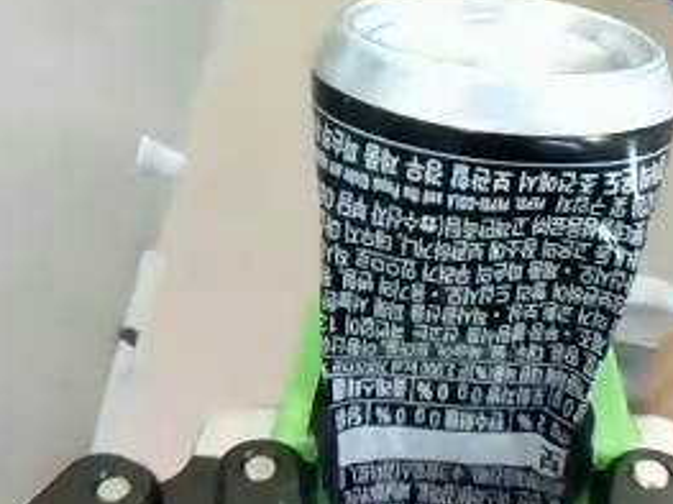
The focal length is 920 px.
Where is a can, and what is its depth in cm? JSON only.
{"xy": [492, 129], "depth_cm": 9.3}
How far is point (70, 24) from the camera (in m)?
1.51
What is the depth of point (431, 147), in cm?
9.5
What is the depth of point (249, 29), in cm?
63.8
